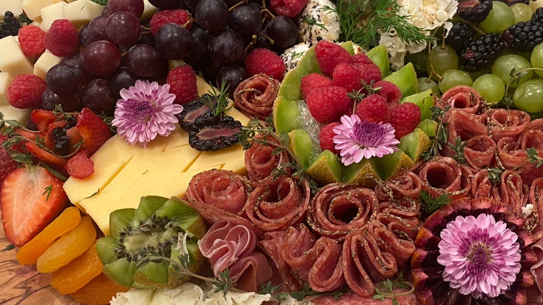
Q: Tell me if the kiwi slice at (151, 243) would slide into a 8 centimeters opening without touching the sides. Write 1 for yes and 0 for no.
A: 1
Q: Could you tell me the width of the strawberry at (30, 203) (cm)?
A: 3.1 centimeters.
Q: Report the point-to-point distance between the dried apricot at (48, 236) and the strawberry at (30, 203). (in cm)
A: 2.5 centimeters.
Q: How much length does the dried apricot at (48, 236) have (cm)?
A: 3.9 centimeters.
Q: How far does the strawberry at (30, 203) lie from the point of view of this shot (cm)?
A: 37.2 centimeters.
